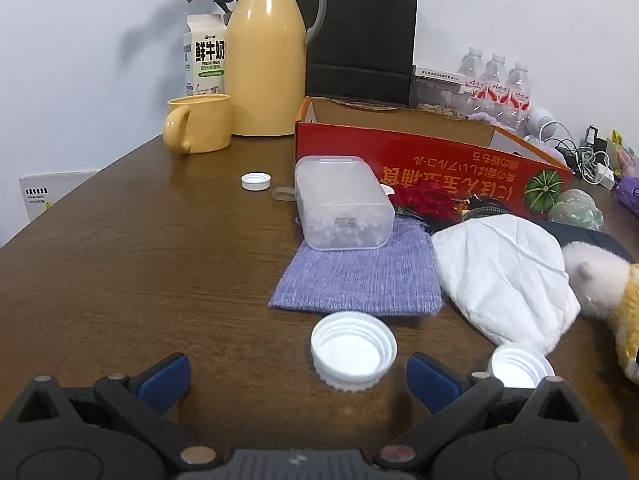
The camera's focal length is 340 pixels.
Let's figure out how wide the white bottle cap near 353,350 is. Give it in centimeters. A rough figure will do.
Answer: 4 centimeters
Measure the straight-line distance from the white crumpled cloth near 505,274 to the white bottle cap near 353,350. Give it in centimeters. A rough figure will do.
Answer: 11 centimeters
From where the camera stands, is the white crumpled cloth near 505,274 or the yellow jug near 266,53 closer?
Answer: the white crumpled cloth
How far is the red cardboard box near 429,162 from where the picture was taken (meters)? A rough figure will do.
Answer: 0.31 meters
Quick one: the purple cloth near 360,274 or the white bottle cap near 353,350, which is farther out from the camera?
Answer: the purple cloth
